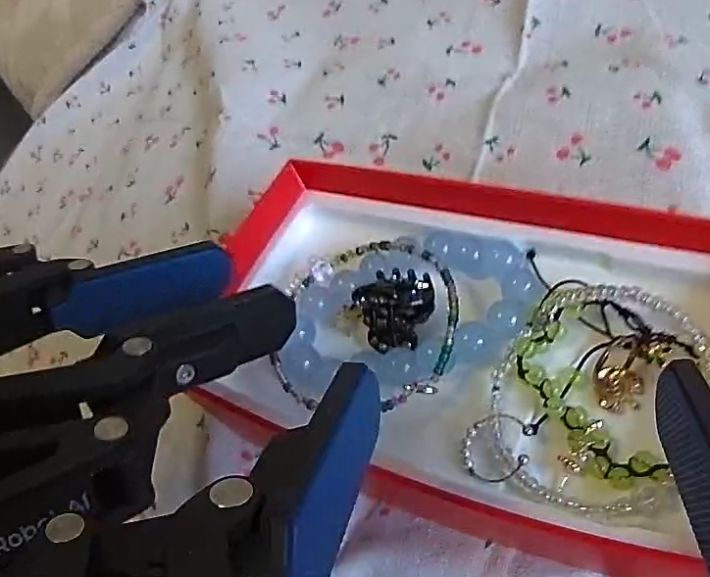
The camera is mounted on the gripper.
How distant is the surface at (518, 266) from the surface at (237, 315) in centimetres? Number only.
8.1
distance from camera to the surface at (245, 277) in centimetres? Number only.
21.2
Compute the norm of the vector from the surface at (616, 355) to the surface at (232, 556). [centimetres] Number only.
11.7
